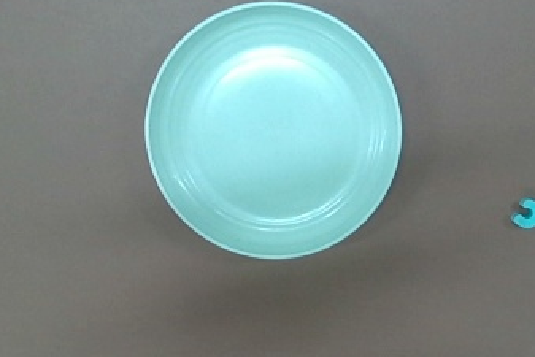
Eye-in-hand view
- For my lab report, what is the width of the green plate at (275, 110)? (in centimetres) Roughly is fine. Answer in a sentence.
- The green plate at (275, 110) is approximately 20 centimetres in width.
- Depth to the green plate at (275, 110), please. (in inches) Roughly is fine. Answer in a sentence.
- In camera coordinates, the green plate at (275, 110) has a depth of 19 inches.
